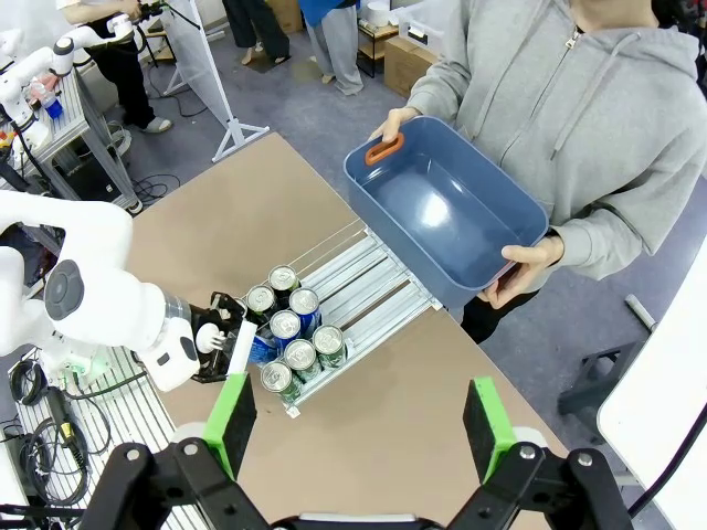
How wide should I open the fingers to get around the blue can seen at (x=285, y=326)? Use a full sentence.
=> The blue can seen at (x=285, y=326) measures 1.8 in across.
